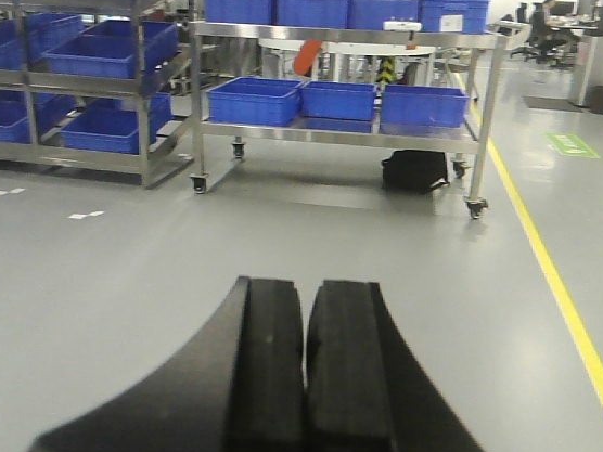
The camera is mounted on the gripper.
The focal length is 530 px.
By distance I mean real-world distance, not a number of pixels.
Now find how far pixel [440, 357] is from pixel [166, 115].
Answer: Roughly 2.21 m.
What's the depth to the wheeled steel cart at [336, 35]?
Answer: Roughly 2.40 m.
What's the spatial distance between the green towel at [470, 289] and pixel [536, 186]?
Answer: Can't see any green towel.
